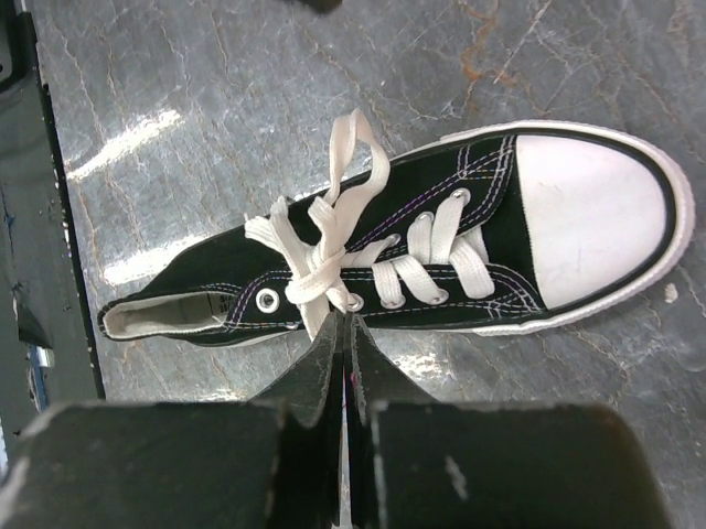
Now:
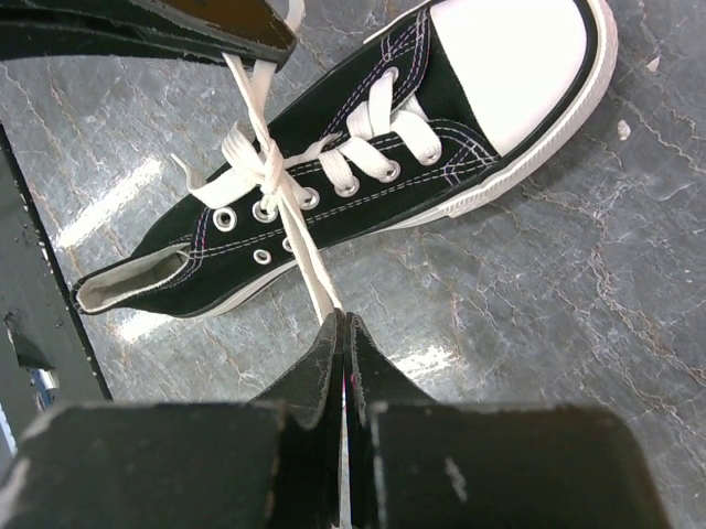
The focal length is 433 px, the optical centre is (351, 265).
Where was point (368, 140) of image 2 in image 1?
[425, 265]
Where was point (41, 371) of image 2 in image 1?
[38, 348]
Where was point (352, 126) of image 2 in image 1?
[412, 243]
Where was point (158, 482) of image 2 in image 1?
on the gripper
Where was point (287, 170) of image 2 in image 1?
[339, 271]
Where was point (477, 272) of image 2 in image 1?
[494, 384]
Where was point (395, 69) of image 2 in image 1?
[467, 193]
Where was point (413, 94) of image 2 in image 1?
[479, 226]
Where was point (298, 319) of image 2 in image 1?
hidden
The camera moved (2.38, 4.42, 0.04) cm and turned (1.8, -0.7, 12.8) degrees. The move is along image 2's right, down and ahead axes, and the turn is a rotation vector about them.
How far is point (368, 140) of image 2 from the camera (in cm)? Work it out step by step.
In image 1: (425, 265)
Lens distortion: small
Without the rotation = (425, 265) rotated by (-1.8, 0.7, -12.8) degrees = (430, 261)
Parallax in y = 261 - 140 = 121 px
Pixels from centre = 261 - 265 = -4 px
Depth = (focal length * move down - pixels from centre * move ahead) / parallax = (433 * 4.42 - (-4) * 0.04) / 121 = (1913.86 - (-0.16)) / 121 = 1914.02 / 121 = 15.8 cm
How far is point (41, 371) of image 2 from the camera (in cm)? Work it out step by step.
In image 1: (38, 348)
Lens distortion: small
Without the rotation = (38, 348) rotated by (-1.8, 0.7, -12.8) degrees = (71, 428)
Parallax in y = 428 - 371 = 57 px
Pixels from centre = 428 - 265 = 163 px
Depth = (focal length * move down - pixels from centre * move ahead) / parallax = (433 * 4.42 - 163 * 0.04) / 57 = (1913.86 - 6.52) / 57 = 1907.34 / 57 = 33.5 cm
